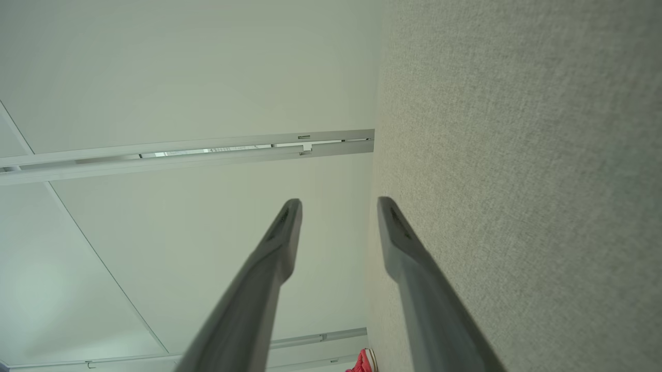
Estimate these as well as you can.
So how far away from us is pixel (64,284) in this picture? 0.828 metres
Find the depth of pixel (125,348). 1.033 metres
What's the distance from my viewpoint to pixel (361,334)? 1.296 metres
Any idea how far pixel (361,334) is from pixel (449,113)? 1.375 metres
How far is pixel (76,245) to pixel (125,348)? 0.575 metres
